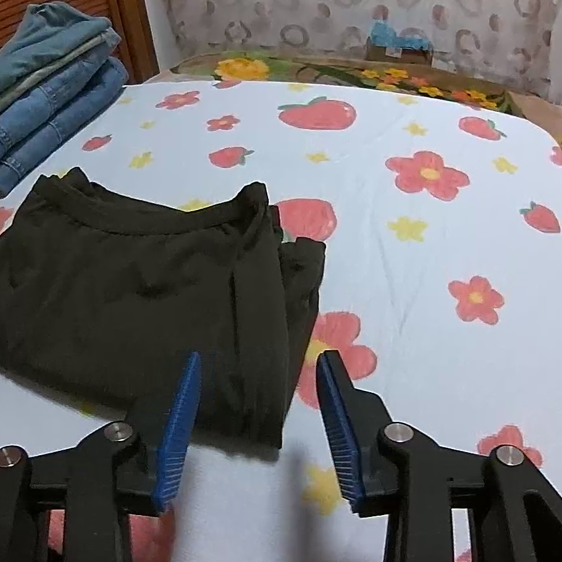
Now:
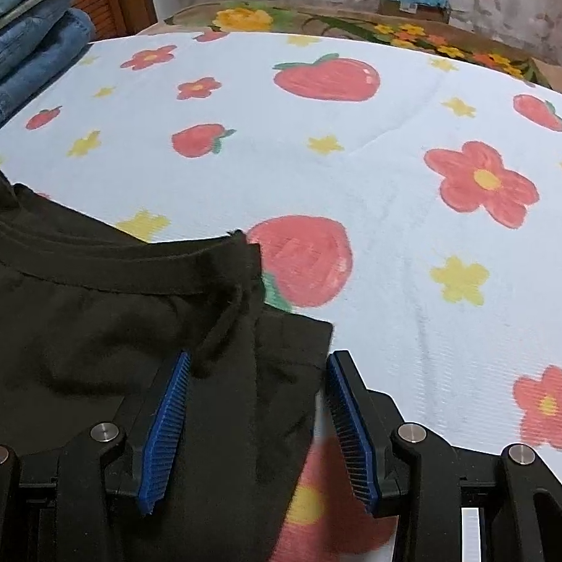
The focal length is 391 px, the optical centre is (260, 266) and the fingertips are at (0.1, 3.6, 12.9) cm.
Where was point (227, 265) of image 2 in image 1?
[254, 193]
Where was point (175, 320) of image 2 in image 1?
[226, 236]
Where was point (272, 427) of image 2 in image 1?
[293, 294]
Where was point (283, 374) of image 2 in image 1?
[297, 265]
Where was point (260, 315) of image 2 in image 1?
[280, 242]
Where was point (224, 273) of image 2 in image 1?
[252, 198]
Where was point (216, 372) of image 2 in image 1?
[251, 256]
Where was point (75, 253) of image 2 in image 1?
[156, 216]
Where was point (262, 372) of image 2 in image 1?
[284, 264]
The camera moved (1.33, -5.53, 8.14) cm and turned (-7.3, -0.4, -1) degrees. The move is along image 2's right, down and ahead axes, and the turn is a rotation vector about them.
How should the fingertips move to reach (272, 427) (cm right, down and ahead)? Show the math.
Match in image 1: (293, 294)
Lens distortion: small
Without the rotation = (293, 294) rotated by (7.3, 0.4, 1) degrees = (296, 245)
Shift in y = 245 - 427 = -182 px
Pixels from centre = 245 - 266 = -21 px
Depth = (focal length * move down - pixels from centre * move ahead) / shift = (391 * (-5.53) - (-21) * 8.14) / (-182) = (-2162.23 - (-170.94)) / (-182) = -1991.29 / (-182) = 10.9 cm
Right of the camera ≈ 0.3 cm
Down from the camera ≈ 4.8 cm
From the fingertips = (right, down, depth) - fingertips = (0.3, 4.8, 10.9) - (0.1, 3.6, 12.9) = (0.2, 1.2, -2.0) cm
Between the fingers? yes
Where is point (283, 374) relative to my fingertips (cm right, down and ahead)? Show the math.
Match in image 1: (297, 265)
Lens distortion: small
Without the rotation = (297, 265) rotated by (7.3, 0.4, 1) degrees = (301, 216)
Shift in y = 216 - 374 = -158 px
Pixels from centre = 216 - 266 = -50 px
Depth = (focal length * move down - pixels from centre * move ahead) / shift = (391 * (-5.53) - (-50) * 8.14) / (-158) = (-2162.23 - (-407)) / (-158) = -1755.23 / (-158) = 11.1 cm
Right of the camera = (x - centre x) * depth / focal length = (283 - 260) * 11.1 / 391 = 0.7 cm
Down from the camera = (y - centre y) * depth / focal length = (374 - 266) * 11.1 / 391 = 3.1 cm
From the fingertips = (right, down, depth) - fingertips = (0.7, 3.1, 11.1) - (0.1, 3.6, 12.9) = (0.6, -0.5, -1.8) cm
Between the fingers? yes
